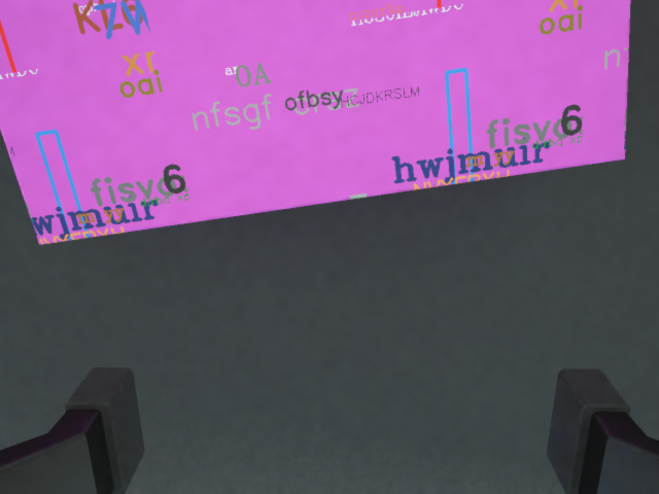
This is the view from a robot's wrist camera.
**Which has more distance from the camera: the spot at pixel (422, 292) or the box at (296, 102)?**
the spot at pixel (422, 292)

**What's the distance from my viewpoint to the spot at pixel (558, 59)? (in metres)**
approximately 0.136 metres

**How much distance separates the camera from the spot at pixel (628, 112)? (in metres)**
approximately 0.195 metres

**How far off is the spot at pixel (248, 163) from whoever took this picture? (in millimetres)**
approximately 142 millimetres

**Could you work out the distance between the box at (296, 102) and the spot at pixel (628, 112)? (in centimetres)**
approximately 12.3 centimetres

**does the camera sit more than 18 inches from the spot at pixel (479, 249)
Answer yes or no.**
no

